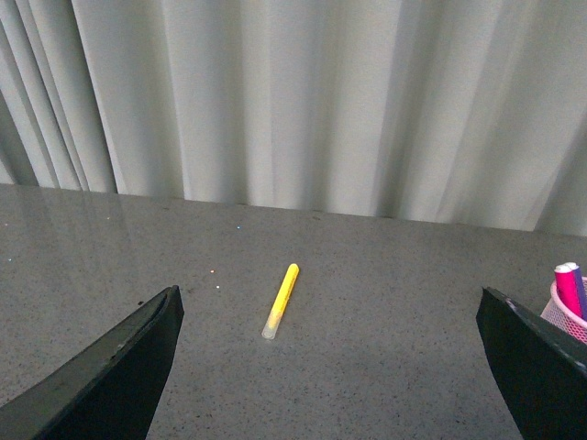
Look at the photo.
Query: What is the remaining forward travel for the fingers to reach the pink pen at (563, 272)?
Result: 21.7 cm
Query: Work out how far left or right the pink pen at (563, 272) is from the claw.
Result: Right 26.5 cm
